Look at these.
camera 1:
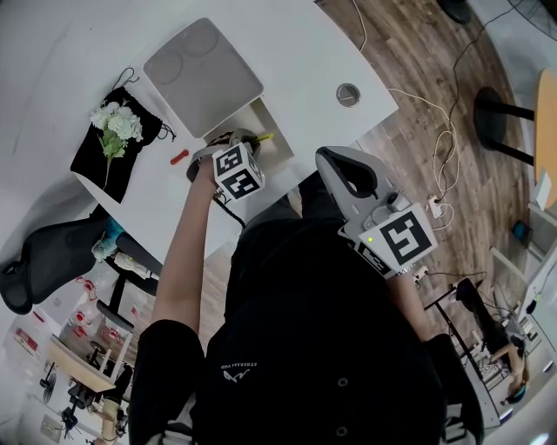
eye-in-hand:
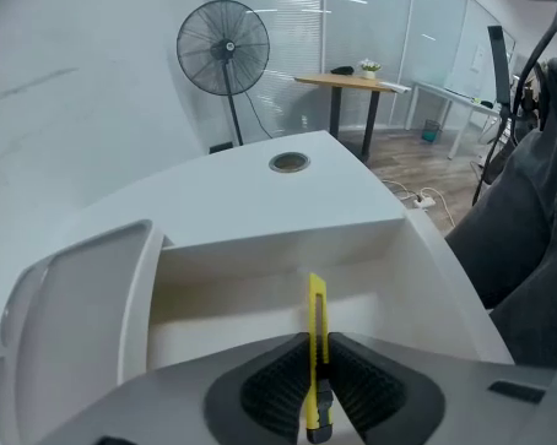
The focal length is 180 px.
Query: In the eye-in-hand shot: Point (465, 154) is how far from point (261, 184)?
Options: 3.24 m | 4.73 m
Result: 3.24 m
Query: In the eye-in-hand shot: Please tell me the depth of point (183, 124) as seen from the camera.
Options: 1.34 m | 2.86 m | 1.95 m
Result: 1.34 m
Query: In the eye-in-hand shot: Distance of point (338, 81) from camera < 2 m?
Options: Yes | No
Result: Yes
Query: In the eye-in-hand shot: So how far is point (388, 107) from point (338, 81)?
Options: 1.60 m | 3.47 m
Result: 1.60 m
